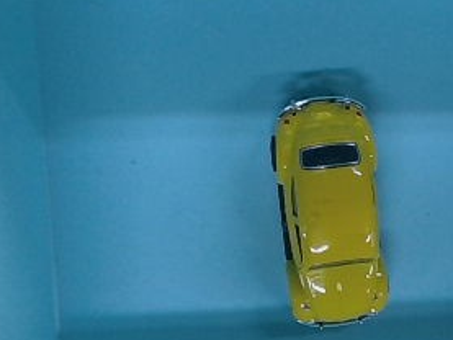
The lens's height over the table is 36 centimetres.
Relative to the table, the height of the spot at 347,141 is 3 centimetres.
